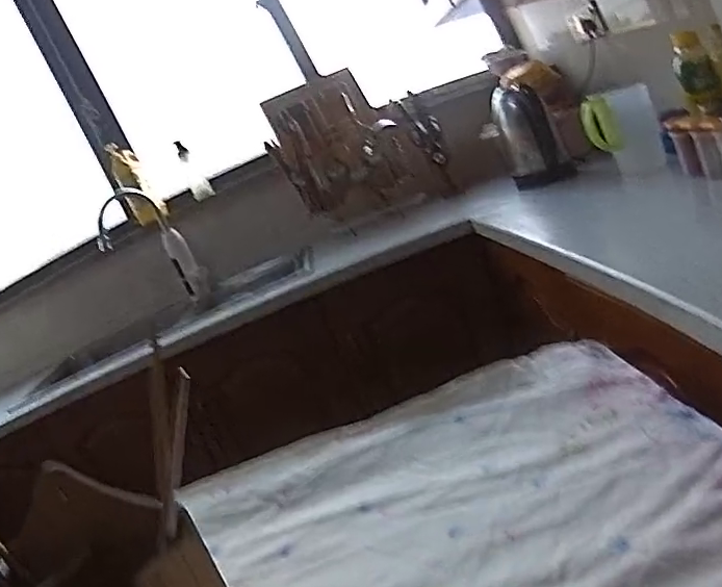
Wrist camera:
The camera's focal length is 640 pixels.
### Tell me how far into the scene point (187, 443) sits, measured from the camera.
About 136.2 centimetres.

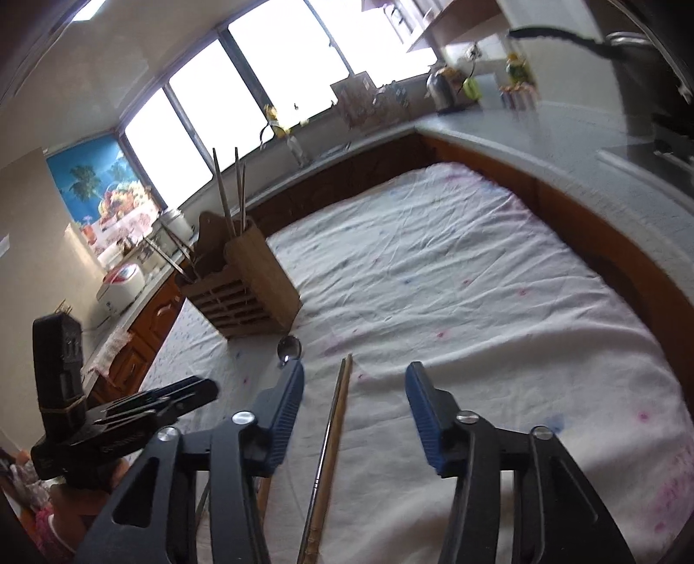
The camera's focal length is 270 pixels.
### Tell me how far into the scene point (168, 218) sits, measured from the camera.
About 153.7 centimetres.

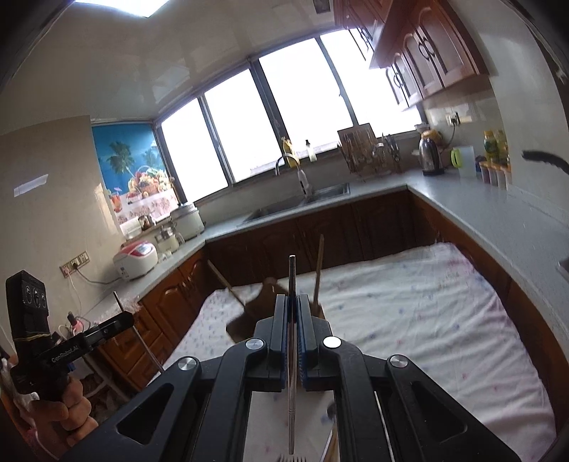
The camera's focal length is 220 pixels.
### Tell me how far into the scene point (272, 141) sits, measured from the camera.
About 188.0 centimetres.

